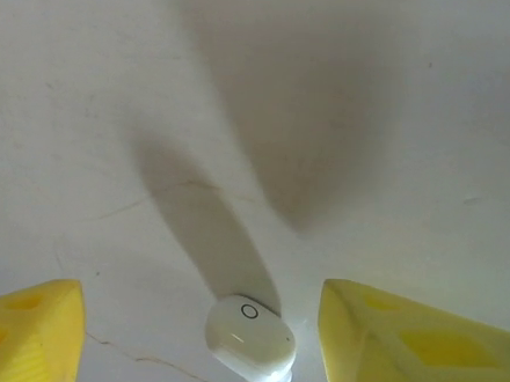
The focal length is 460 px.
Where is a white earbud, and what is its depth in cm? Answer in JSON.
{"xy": [250, 337], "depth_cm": 10.5}
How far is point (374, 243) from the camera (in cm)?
8.9
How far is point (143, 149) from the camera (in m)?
0.108
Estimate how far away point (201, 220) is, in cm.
10.8
